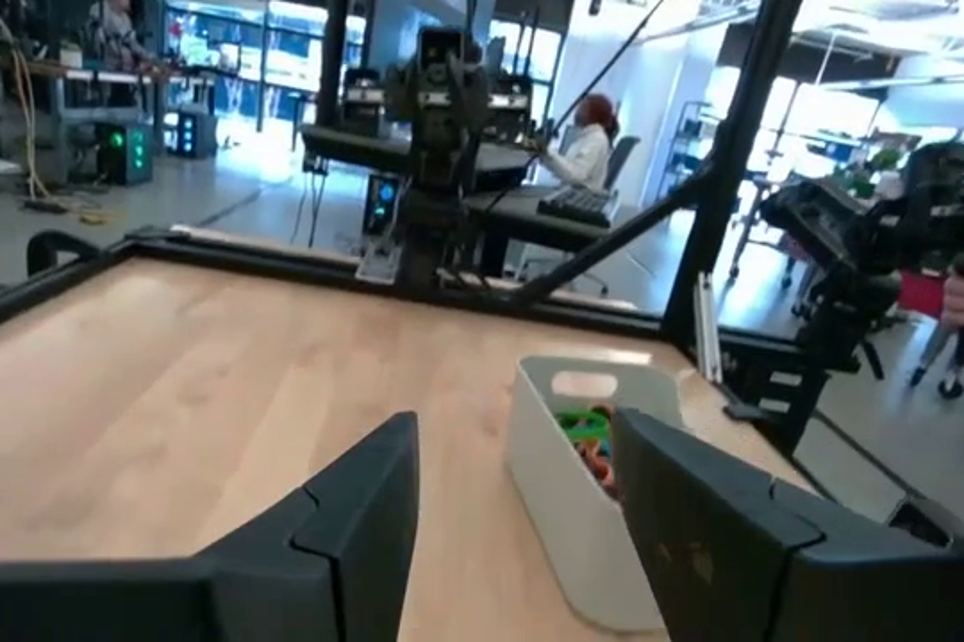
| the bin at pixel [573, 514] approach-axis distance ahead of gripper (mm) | 178 |
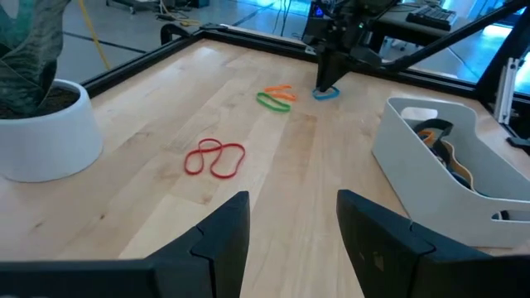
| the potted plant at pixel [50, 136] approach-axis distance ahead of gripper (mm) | 146 |
